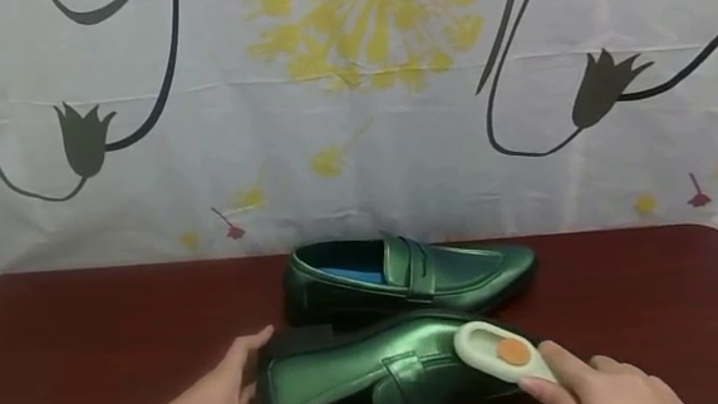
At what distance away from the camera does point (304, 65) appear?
62.6cm

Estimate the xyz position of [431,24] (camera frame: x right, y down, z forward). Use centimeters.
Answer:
(7.6, -20.7, 61.8)

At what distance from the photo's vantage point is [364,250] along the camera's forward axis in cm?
71.7

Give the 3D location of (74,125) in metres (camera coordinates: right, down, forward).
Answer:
(-0.317, -0.093, 0.632)

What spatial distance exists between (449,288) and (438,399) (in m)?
0.142

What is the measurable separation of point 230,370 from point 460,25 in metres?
0.441

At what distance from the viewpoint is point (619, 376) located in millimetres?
505

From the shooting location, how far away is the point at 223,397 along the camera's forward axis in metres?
0.536

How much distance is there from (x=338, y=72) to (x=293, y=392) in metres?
0.356

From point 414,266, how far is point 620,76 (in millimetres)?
327

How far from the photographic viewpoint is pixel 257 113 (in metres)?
0.660

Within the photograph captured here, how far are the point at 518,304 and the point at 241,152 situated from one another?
1.213 ft

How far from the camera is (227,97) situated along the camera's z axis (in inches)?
25.13

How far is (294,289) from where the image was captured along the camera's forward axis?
68.0 centimetres

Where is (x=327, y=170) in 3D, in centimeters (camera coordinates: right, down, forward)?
(-3.9, -4.3, 72.8)

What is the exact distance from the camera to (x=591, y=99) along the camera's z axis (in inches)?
27.78

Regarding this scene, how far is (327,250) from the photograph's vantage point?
28.09 inches

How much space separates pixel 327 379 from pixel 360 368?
0.032 m
